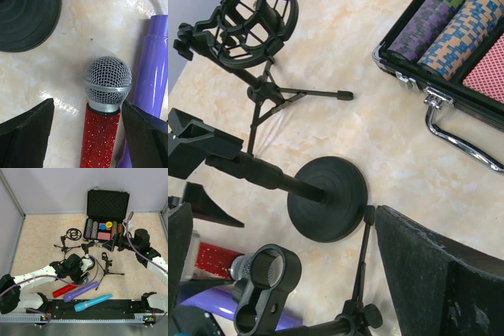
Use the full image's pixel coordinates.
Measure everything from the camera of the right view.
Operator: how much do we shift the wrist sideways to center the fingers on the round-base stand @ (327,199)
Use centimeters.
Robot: 4.8cm right
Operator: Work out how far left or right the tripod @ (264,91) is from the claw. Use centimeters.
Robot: 3.2cm left
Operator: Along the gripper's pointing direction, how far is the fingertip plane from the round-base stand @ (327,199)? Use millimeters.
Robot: Around 131mm
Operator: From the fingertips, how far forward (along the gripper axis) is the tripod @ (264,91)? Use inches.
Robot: Around 10.9in
